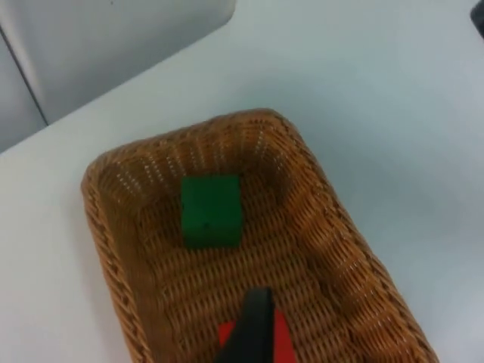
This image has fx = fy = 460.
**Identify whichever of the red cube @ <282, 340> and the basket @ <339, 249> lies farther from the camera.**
The basket is the more distant one.

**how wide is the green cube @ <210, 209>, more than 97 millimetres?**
No

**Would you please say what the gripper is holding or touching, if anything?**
A dark shape that may be the gripper overlaps the red object, but it isn't clear whether it is touching or holding it.

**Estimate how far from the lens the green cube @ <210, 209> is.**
The green cube @ <210, 209> sits about 382 millimetres away.

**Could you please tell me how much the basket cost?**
Can't tell from the photo.

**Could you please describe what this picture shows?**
A brown woven basket on a white surface holds a green cube and a red block-like object, with a dark gripper-like shape in front of the red one and a grey object at the upper left.

